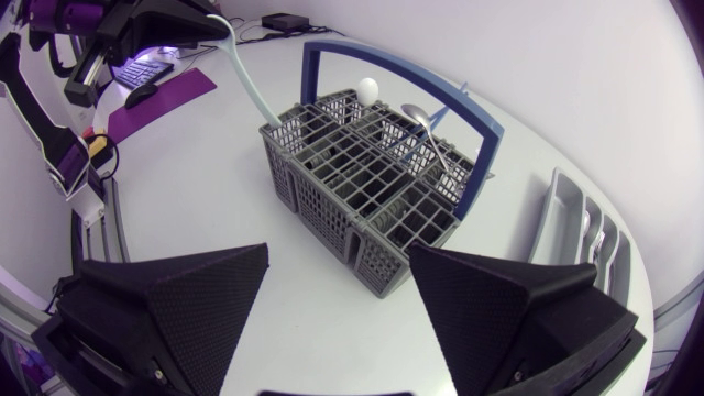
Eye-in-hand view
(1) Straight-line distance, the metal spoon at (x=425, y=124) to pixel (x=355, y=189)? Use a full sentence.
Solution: The distance from the metal spoon at (x=425, y=124) to pixel (x=355, y=189) is 10.7cm.
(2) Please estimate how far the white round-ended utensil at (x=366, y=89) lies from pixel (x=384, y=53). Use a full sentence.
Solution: A string stretched from the white round-ended utensil at (x=366, y=89) to pixel (x=384, y=53) would measure 10.9cm.
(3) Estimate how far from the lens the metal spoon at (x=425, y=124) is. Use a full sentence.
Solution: Seen from the camera, the metal spoon at (x=425, y=124) lies at a depth of 25.1cm.
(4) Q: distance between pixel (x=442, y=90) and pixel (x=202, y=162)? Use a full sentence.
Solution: The distance separating pixel (x=442, y=90) and pixel (x=202, y=162) is roughly 39.7cm.
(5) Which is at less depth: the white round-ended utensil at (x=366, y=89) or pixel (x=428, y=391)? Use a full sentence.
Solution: Between the white round-ended utensil at (x=366, y=89) and pixel (x=428, y=391), the lens is nearest to pixel (x=428, y=391).
